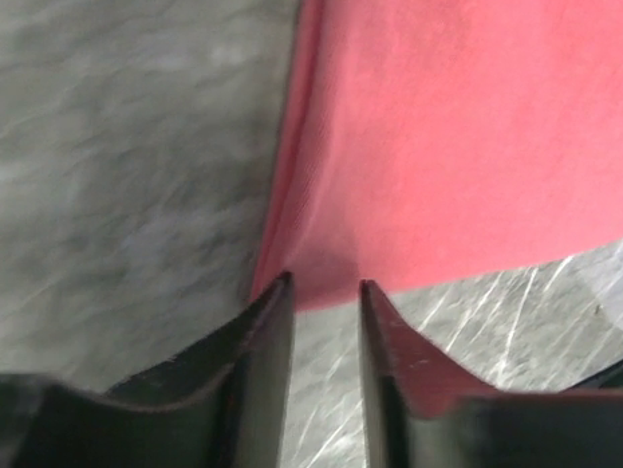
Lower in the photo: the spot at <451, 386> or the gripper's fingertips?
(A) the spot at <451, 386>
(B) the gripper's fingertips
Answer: (A) the spot at <451, 386>
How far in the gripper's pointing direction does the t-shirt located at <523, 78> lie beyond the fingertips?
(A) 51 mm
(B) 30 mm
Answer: (A) 51 mm
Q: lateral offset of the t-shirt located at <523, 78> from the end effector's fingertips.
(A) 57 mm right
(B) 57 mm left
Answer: (A) 57 mm right
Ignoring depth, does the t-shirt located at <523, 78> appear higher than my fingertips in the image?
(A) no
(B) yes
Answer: (B) yes
